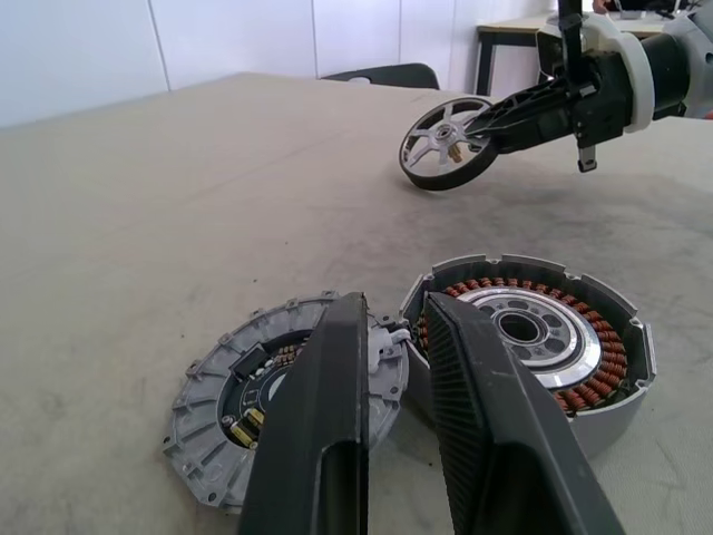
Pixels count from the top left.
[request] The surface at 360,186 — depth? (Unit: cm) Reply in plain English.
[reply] The surface at 360,186 appears at a camera distance of 36.2 centimetres.
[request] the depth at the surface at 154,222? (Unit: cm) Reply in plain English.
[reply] Seen from the camera, the surface at 154,222 lies at a depth of 32.1 centimetres.
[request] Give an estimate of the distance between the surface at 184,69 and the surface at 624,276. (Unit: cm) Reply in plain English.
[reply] The real-world distance between the surface at 184,69 and the surface at 624,276 is approximately 79.0 centimetres.
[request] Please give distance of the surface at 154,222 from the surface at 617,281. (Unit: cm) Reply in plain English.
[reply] A straight line from the surface at 154,222 to the surface at 617,281 would be 30.6 centimetres long.
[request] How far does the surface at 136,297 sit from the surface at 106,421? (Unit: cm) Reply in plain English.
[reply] The straight-line distance between the surface at 106,421 and the surface at 136,297 is 8.9 centimetres.
